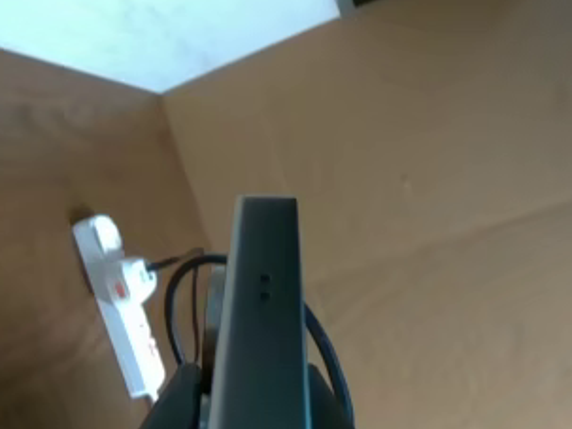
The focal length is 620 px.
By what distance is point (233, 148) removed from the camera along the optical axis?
108.3 cm

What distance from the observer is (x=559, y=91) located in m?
0.95

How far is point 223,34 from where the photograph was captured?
899 millimetres

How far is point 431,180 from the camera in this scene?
1013mm

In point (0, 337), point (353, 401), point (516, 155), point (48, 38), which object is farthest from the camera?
point (353, 401)

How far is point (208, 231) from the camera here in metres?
1.10

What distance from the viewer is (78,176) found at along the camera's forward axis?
0.74 meters

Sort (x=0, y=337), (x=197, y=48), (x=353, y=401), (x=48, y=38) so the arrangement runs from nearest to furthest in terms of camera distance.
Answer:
1. (x=0, y=337)
2. (x=48, y=38)
3. (x=197, y=48)
4. (x=353, y=401)

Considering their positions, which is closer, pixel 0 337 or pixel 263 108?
pixel 0 337

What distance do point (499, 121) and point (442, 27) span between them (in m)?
0.18

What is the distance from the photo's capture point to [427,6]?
0.99m

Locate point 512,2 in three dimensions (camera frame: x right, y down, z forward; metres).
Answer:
(0.352, -0.331, 0.959)

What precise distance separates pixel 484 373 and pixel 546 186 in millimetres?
314

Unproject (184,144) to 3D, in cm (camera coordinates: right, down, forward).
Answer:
(-18.7, -12.8, 110.1)

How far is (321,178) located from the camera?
1.05 meters

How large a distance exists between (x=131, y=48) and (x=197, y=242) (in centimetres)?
37.3

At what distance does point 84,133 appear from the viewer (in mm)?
786

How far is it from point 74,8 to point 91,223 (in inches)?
9.28

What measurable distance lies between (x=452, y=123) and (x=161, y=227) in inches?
19.31

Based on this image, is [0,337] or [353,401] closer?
[0,337]

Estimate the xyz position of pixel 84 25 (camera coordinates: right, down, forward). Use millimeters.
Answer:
(-232, -217, 680)

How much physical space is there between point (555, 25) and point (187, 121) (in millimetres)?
623
